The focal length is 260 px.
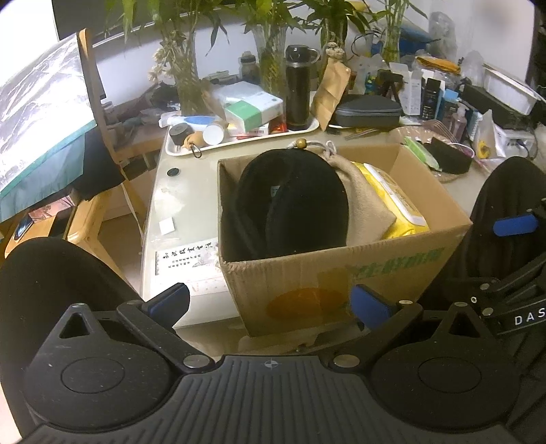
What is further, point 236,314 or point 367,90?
point 367,90

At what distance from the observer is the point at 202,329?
1.136 ft

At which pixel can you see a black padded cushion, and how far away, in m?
(293, 202), 0.224 m

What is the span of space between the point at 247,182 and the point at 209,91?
23.48 inches

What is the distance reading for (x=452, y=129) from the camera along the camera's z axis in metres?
0.59

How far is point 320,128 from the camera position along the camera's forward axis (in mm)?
677

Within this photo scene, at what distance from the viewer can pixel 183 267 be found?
1.310 feet

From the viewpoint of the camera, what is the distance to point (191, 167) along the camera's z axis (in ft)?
1.92

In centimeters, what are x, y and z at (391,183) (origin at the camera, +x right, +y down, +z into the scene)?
(14.3, -5.1, 27.0)

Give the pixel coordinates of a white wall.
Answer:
[218,51]

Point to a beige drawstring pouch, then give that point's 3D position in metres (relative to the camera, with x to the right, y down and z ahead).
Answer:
[367, 208], at (0.098, -0.018, 0.243)

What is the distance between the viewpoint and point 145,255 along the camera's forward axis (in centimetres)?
41.9

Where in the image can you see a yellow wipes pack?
[396, 202]

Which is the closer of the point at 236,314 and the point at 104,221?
the point at 236,314

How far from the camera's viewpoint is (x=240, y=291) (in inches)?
8.43

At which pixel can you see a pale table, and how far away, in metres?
(160,205), 0.506 metres

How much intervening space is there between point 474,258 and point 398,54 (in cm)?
81.1

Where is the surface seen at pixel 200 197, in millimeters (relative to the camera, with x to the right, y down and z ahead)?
(-147, -62, 513)

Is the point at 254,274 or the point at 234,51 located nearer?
the point at 254,274

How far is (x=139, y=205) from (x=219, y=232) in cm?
90.3

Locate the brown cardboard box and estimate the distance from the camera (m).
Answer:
(341, 277), 0.221 m

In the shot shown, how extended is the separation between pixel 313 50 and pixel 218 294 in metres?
0.58

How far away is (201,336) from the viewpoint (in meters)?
0.35
